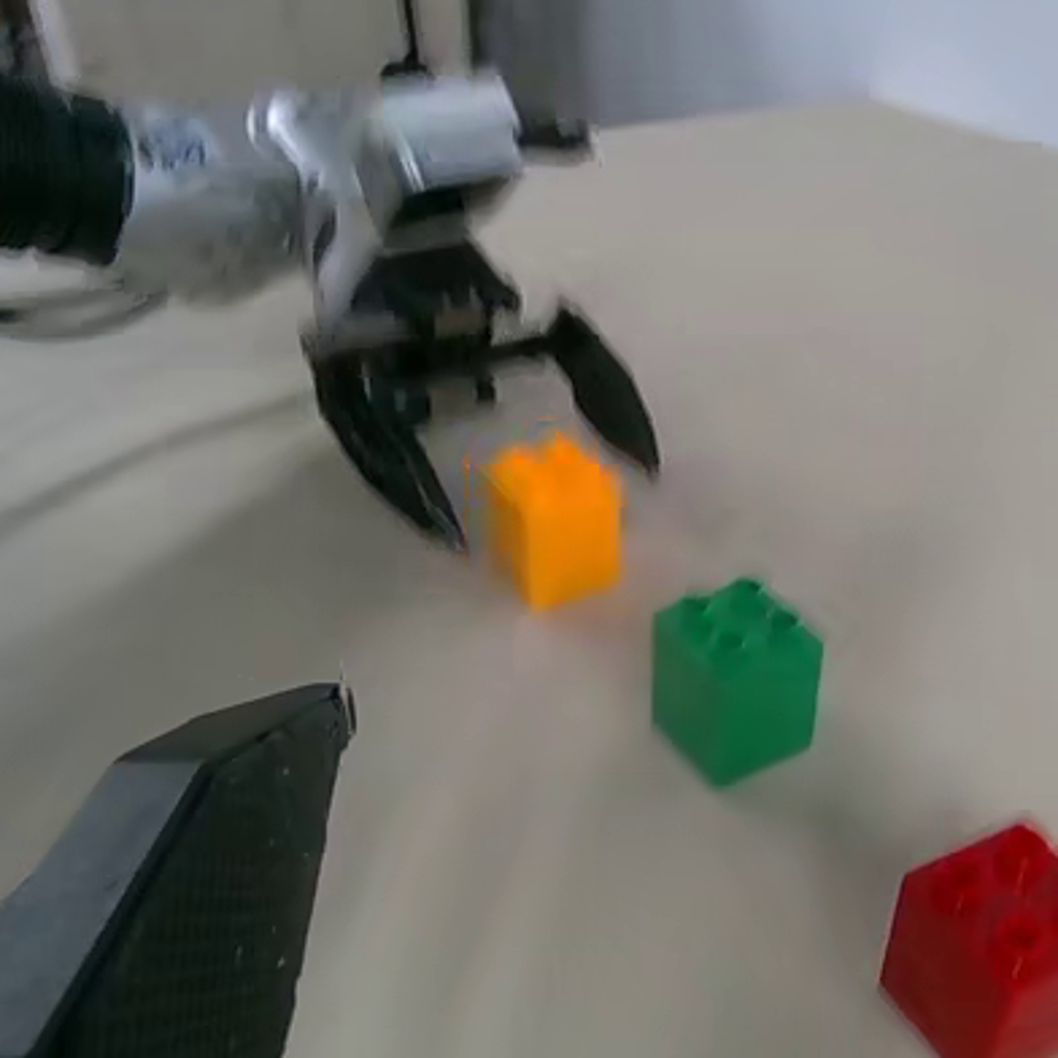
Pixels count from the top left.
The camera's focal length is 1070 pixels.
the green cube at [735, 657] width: 4.2 cm
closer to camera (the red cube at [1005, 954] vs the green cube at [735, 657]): the red cube
